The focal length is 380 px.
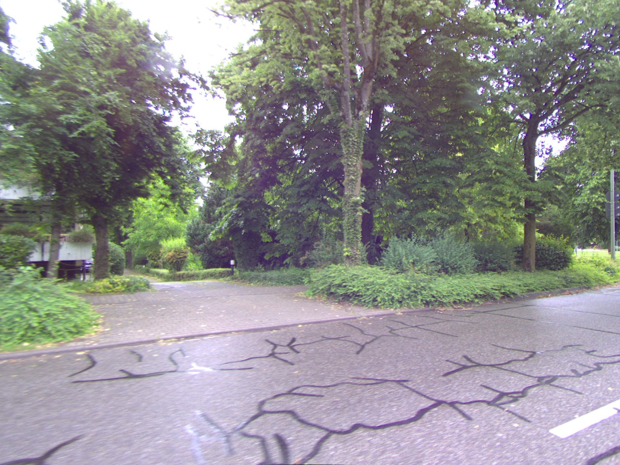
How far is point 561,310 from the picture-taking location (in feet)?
27.4

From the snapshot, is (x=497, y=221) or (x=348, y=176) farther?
(x=497, y=221)

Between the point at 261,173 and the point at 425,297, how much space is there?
9.64 metres

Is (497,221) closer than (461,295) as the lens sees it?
No

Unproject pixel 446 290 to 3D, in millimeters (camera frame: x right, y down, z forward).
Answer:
(3421, 1401, 9552)

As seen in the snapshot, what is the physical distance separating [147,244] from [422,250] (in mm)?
32240

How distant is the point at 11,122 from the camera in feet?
31.3

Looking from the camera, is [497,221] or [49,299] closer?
[49,299]

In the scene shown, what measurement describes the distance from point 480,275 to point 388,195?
153 inches

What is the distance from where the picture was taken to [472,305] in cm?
928

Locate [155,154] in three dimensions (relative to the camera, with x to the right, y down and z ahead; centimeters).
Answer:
(-547, -266, 1348)

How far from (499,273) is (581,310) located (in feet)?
11.0

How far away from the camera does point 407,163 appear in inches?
715

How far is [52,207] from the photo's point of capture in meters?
10.2

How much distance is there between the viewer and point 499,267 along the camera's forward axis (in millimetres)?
12748

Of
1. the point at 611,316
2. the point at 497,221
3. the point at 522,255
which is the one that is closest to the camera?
the point at 611,316

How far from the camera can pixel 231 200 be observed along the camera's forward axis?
15.1m

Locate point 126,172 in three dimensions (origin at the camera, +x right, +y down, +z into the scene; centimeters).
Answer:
(-608, -191, 1263)

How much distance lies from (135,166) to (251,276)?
5.65 m

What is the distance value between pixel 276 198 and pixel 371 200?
7.98m

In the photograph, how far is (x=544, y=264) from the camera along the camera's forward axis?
15.2 metres

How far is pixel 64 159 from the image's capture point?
9.72 metres

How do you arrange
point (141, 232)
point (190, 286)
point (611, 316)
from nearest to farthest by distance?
point (611, 316) < point (190, 286) < point (141, 232)
